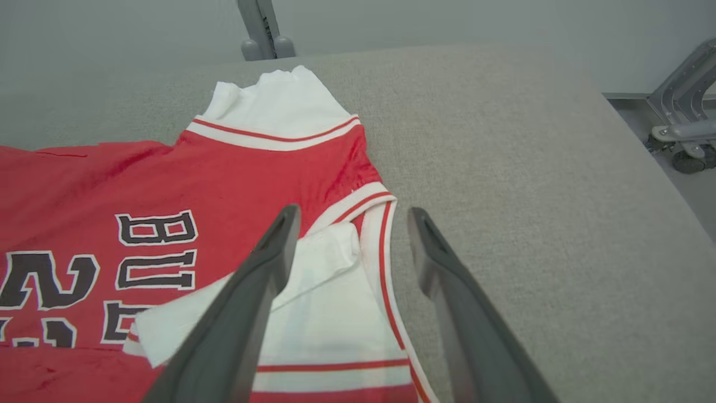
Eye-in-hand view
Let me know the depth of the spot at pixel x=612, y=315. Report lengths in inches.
6.8

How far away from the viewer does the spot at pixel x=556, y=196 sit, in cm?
21.4

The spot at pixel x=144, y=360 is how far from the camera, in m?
0.156

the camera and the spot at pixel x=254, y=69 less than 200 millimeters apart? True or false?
false

